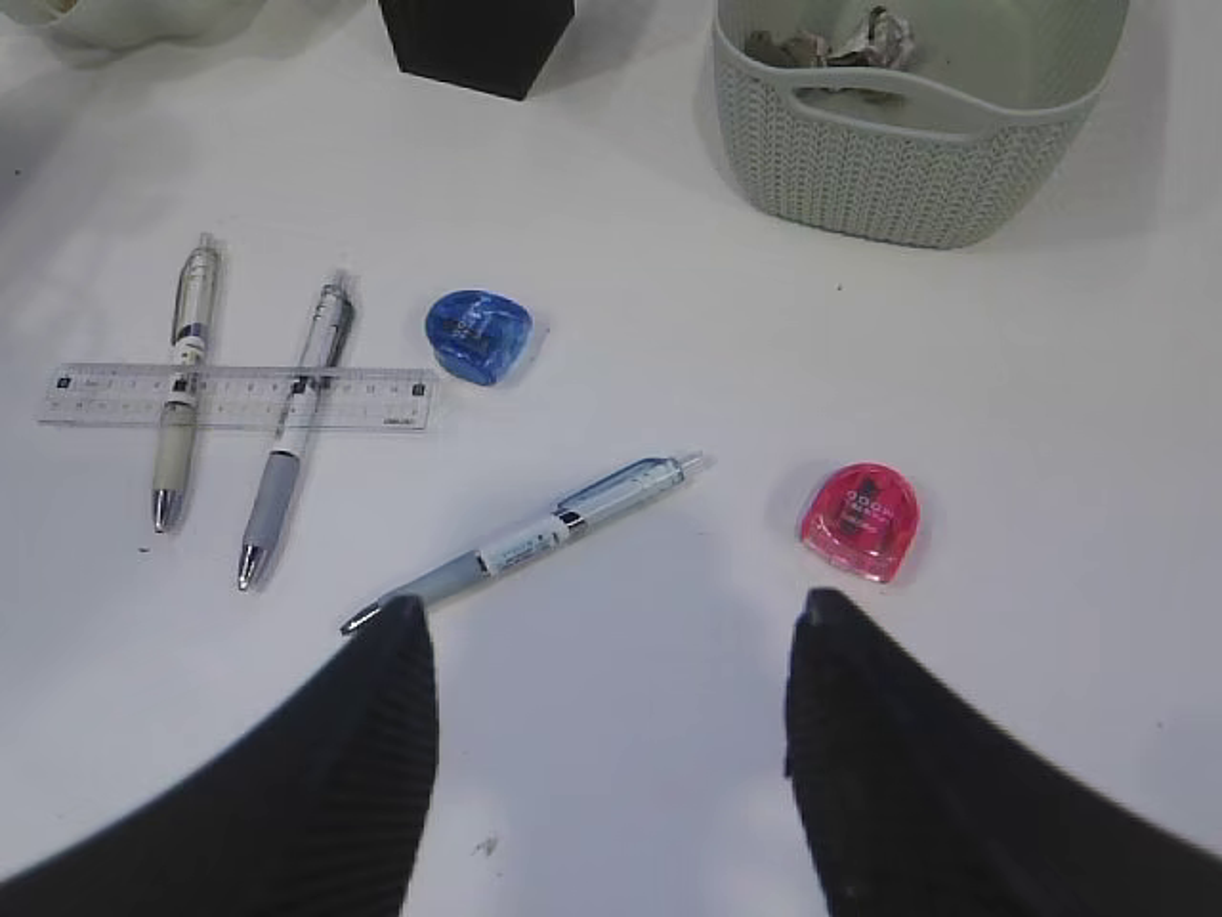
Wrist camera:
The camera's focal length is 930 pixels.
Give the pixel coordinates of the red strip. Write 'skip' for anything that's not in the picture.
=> skip
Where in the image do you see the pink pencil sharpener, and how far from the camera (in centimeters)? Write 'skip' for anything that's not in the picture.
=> [863, 522], 33.8 cm
